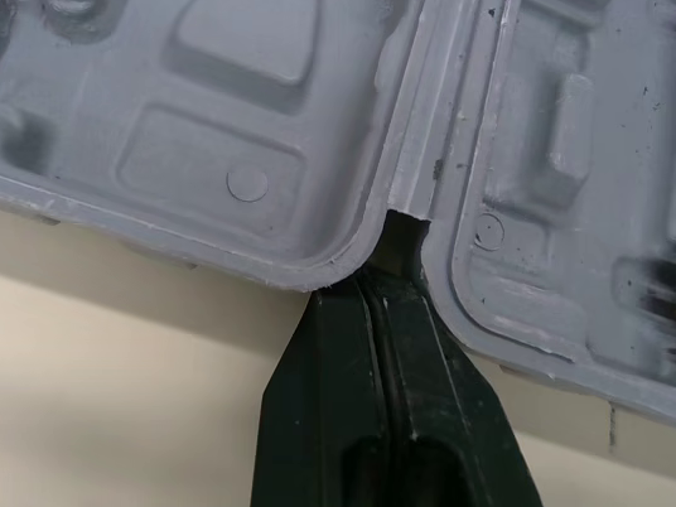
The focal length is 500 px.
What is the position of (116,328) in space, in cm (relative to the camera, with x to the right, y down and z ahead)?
(-4.1, 1.4, 9.0)

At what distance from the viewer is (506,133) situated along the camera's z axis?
106 mm

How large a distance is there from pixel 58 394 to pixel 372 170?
0.225 feet

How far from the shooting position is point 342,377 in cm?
6.2

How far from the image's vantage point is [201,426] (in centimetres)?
9.1

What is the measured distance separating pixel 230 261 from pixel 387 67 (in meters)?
0.046

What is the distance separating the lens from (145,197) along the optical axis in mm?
88

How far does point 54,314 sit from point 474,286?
76 mm

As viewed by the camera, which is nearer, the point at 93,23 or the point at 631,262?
the point at 93,23

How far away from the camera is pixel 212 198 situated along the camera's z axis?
0.300 feet

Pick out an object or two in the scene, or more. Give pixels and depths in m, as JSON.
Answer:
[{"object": "hinge notch", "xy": [399, 223], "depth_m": 0.090}]

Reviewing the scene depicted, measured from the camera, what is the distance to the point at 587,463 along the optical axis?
0.358 ft

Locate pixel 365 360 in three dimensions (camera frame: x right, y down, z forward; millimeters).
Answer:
(3, 14, 65)

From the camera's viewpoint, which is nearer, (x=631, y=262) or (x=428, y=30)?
(x=428, y=30)

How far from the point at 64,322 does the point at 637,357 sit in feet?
0.377

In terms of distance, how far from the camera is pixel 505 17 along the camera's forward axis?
0.318 feet

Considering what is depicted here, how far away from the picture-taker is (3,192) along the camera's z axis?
0.224 feet
